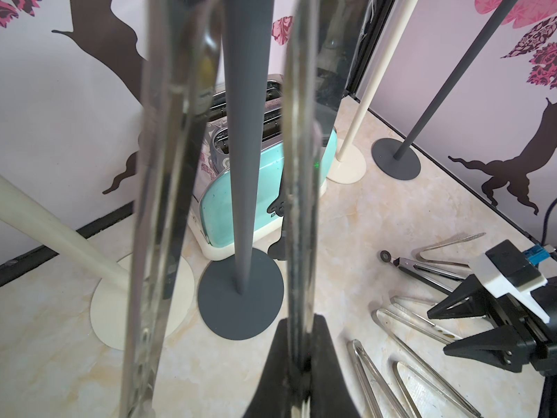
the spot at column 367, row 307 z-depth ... 0.414 metres
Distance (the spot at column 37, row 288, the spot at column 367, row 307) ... 0.512 metres
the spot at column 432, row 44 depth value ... 0.560 metres
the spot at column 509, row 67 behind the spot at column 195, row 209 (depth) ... 0.119 metres
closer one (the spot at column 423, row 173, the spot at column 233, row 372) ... the spot at column 233, row 372
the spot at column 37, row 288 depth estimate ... 0.369 metres
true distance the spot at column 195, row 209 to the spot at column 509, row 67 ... 0.725 metres
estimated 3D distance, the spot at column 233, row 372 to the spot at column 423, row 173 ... 0.608 metres
